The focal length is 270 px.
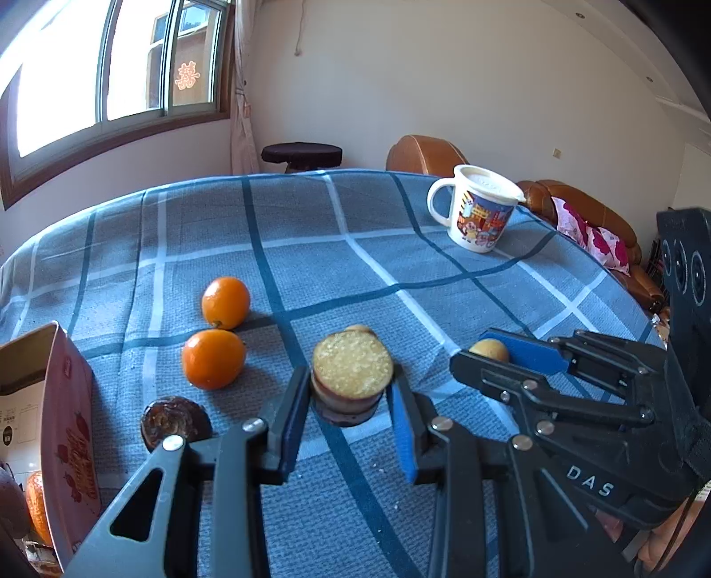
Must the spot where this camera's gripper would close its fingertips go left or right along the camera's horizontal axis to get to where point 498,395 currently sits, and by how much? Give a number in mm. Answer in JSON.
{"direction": "right", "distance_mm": 71}

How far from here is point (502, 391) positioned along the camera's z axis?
0.345 ft

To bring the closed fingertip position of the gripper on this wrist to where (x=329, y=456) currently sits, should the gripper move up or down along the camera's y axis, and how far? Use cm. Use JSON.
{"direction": "down", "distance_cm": 4.6}

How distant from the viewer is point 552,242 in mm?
310

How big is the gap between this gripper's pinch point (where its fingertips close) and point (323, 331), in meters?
0.07

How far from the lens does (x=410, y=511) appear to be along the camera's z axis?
0.11 m

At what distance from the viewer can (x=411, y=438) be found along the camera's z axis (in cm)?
7.3

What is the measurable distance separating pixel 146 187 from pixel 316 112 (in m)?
1.52

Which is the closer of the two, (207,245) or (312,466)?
(312,466)

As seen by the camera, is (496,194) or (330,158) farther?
(330,158)

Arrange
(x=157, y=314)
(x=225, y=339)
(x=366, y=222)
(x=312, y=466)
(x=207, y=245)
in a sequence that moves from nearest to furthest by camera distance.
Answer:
(x=312, y=466) → (x=225, y=339) → (x=157, y=314) → (x=207, y=245) → (x=366, y=222)

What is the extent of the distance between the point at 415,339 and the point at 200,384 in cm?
15.2

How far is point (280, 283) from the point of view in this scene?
0.23 metres

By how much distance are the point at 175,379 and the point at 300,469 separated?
0.10 m

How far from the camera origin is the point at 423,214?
36.2cm

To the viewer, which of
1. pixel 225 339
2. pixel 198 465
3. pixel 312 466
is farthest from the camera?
pixel 225 339

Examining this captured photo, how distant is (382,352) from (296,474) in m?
0.08

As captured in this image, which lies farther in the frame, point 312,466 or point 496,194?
point 496,194

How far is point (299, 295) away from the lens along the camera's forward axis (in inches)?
8.84

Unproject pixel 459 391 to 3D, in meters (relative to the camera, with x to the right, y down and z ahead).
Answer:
(0.075, 0.059, 0.165)

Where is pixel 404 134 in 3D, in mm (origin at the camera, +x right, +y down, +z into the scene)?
(484, -1441, 1943)

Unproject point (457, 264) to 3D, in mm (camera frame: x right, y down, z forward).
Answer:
(129, -47, 300)

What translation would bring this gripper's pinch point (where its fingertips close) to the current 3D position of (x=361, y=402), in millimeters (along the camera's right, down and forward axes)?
(6, 3, -31)

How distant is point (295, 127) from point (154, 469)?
8.219 ft

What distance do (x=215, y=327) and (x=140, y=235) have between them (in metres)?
0.17

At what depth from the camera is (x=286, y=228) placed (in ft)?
0.95

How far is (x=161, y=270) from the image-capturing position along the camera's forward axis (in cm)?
21.7
